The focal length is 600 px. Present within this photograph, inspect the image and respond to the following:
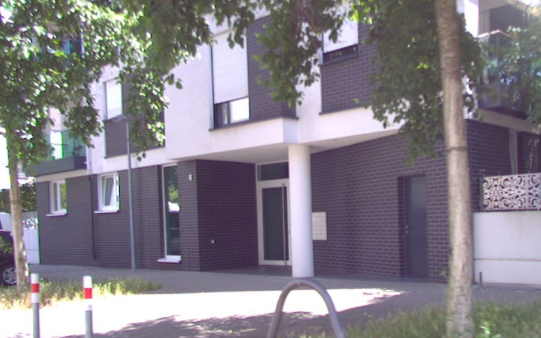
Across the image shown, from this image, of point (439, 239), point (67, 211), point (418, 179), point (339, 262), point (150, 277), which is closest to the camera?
point (439, 239)

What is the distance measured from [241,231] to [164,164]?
2898mm

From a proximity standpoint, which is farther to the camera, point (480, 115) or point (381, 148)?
point (381, 148)

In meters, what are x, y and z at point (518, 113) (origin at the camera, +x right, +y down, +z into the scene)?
(5.06, -1.12, 11.90)

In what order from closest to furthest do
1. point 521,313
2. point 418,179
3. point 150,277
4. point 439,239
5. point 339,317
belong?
1. point 521,313
2. point 339,317
3. point 439,239
4. point 418,179
5. point 150,277

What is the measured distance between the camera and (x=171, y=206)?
1875 centimetres

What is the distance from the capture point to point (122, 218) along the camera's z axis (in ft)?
63.0

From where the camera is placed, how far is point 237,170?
1766 cm

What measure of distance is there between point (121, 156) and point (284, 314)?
1210cm

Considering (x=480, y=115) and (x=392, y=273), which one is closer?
(x=480, y=115)

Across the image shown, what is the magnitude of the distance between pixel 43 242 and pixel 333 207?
1327 centimetres

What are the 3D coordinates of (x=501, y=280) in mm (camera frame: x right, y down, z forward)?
(4110, 1910, 10157)

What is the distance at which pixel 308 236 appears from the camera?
1378 centimetres

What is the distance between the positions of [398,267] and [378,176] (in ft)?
6.59

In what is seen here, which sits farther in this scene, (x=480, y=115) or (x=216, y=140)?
(x=216, y=140)

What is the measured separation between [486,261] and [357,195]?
3984mm

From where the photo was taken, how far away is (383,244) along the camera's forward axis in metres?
12.9

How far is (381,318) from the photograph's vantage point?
24.9ft

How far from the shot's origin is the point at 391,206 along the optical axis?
12523 mm

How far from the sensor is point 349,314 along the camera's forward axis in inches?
313

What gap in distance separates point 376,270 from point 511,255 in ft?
11.8

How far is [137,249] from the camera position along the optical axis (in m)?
18.6

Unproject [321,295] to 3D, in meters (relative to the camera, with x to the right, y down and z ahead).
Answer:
(0.87, 2.11, 10.06)
